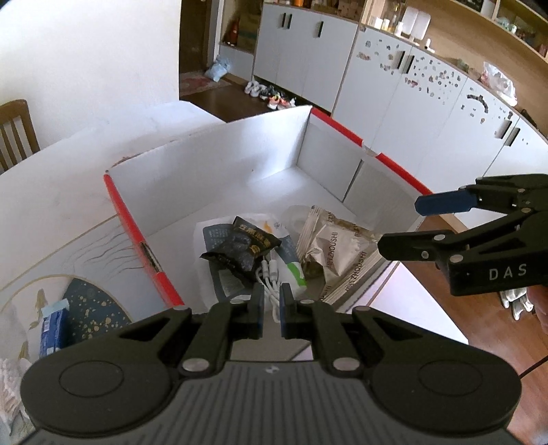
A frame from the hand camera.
The estimated depth of the green-and-white tube at (294, 274) from the camera is 23 cm.
Depth comparison of the black snack packet at (245, 244) and the white cardboard box at (212, 161): the farther is the white cardboard box.
The segment joining the patterned mat at (92, 308) and the green-and-white tube at (294, 274) has a length of 22 cm.
Judging by eye, the patterned mat at (92, 308) is 21 cm from the camera.
From the viewpoint of this photo, the silver foil bag at (337, 250) is 25 cm away.
Measured in 3D, the distance from the white cardboard box at (212, 161) to the black snack packet at (245, 244) is 11 cm.
Along the camera's viewing axis, point (90, 100) is 80 cm out.
